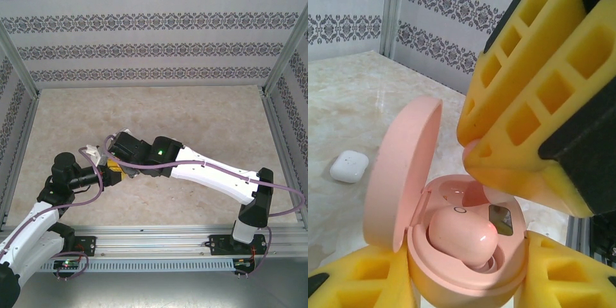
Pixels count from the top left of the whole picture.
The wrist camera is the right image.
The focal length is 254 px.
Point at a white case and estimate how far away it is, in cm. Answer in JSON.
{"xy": [349, 166], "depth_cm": 37.2}
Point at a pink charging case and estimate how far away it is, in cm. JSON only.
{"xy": [432, 272], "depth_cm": 6.7}
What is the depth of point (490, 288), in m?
0.067
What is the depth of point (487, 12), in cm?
69.9
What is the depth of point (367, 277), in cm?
7.0
